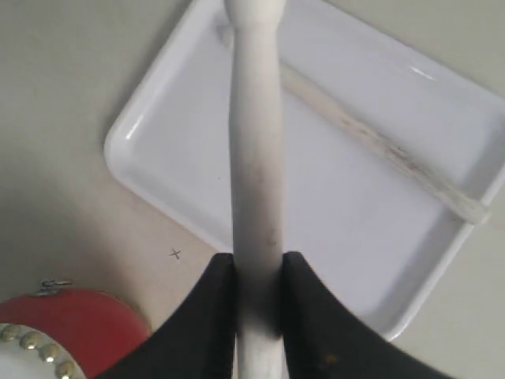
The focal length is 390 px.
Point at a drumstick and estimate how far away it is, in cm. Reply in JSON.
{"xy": [435, 183], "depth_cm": 27.7}
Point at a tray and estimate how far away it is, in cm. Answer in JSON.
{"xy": [377, 238], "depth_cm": 28.1}
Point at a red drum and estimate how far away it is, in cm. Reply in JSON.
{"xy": [77, 331], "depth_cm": 22.6}
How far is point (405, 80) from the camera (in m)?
0.287
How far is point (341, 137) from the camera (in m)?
0.290
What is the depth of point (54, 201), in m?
0.320
